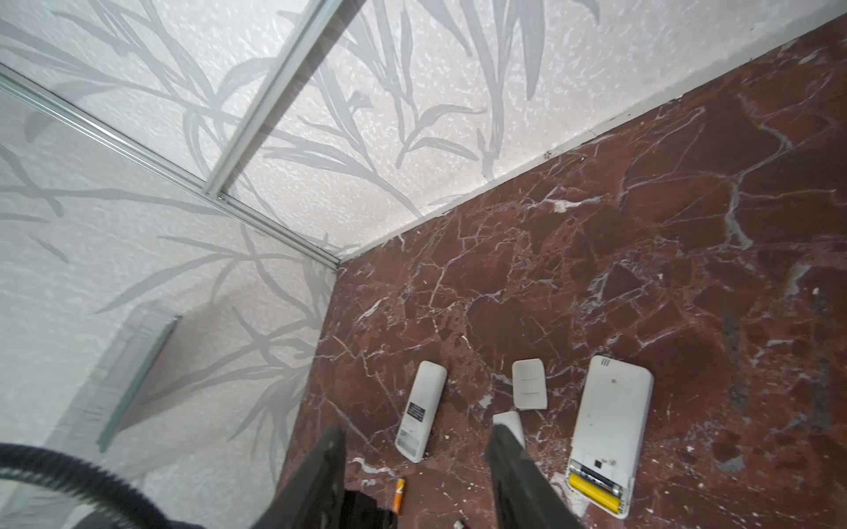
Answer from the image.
### Distance from the jaw tips to the black label at column 415, row 411 along the approach axis?
A: 0.563 meters B: 0.262 meters
B

### Tell me how the hand must move, in its own frame, to be at the yellow battery at column 596, row 492.
A: right 0.178 meters, down 0.220 meters, forward 0.099 meters B: left 0.178 meters, down 0.220 meters, forward 0.099 meters C: right 0.178 meters, up 0.220 meters, forward 0.099 meters D: left 0.178 meters, up 0.220 meters, forward 0.099 meters
A

### How far does the TCP still need to travel forward to reach the level of the orange battery at column 399, row 498?
A: 0.446 meters B: 0.290 meters C: 0.188 meters
C

### Sideways adjustment for the orange battery at column 399, row 498? (in meters)
left 0.016 meters

